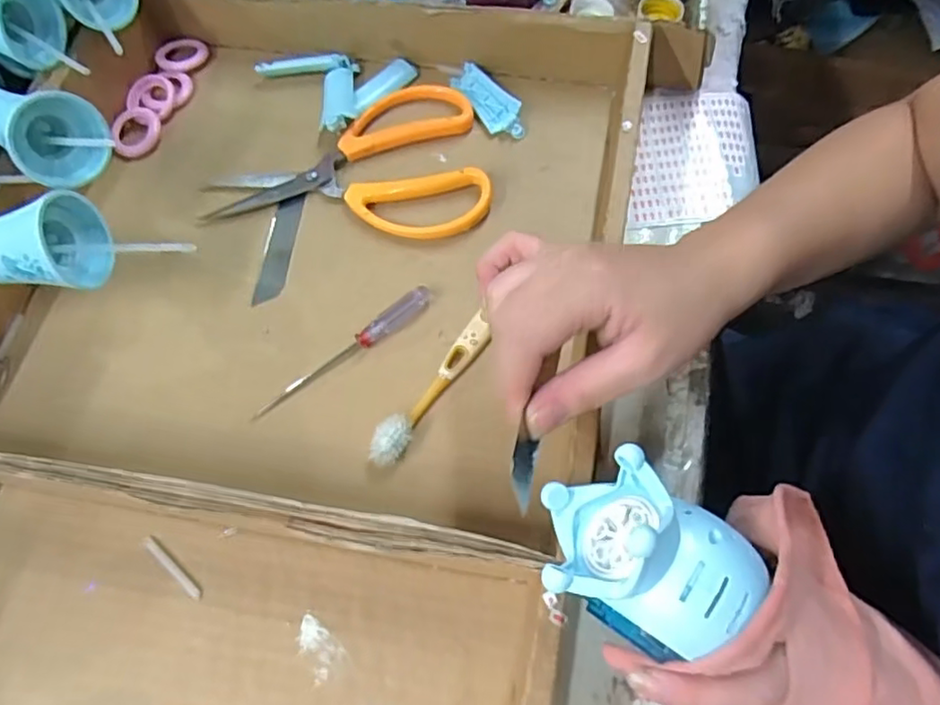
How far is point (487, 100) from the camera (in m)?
0.437
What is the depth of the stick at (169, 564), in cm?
32.4
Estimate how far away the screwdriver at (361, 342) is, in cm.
36.5
